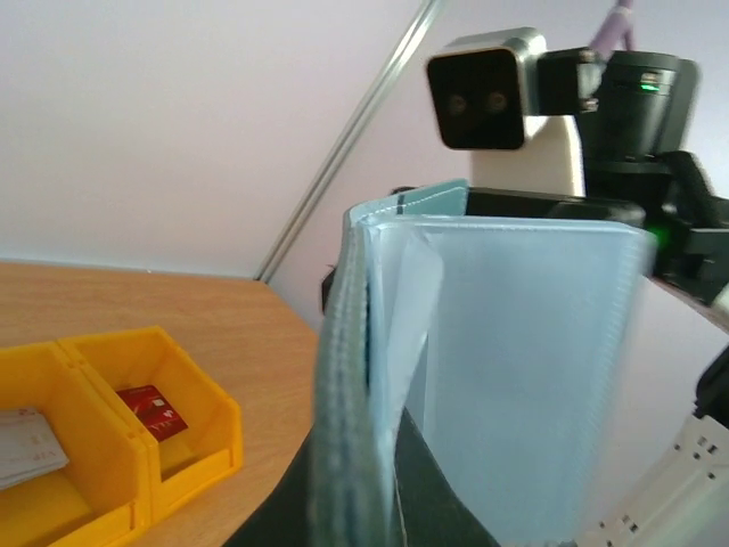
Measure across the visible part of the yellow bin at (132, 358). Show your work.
Physical size ≈ 17.8 cm
Edge pixels: (126, 332), (208, 487)
Size in pixels = √((208 - 126)² + (487 - 332)²) = 175 px
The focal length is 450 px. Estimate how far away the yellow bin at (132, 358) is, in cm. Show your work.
Depth = focal length × physical size / size in pixels = 450 × 17.8 / 175 = 45.8 cm
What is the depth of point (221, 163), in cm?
79.2
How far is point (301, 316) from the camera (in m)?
1.011
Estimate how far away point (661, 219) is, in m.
0.245
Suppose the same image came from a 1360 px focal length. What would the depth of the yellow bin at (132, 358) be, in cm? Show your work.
Depth = focal length × physical size / size in pixels = 1360 × 17.8 / 175 = 138.3 cm
